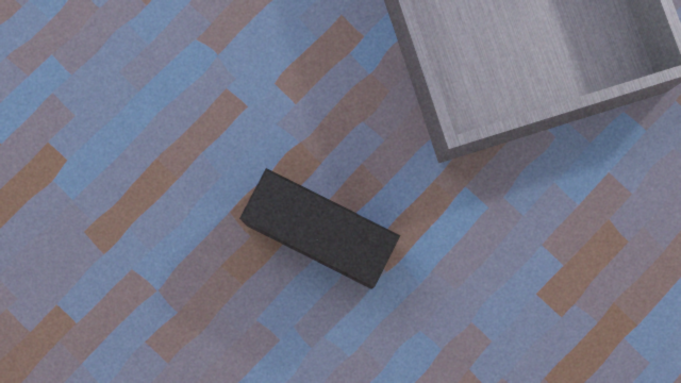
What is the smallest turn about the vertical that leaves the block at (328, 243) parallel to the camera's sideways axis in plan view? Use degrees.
27
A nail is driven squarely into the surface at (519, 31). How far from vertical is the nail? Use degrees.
0
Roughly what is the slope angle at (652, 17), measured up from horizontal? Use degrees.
90
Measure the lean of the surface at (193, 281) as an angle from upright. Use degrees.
90
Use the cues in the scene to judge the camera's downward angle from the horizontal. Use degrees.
82
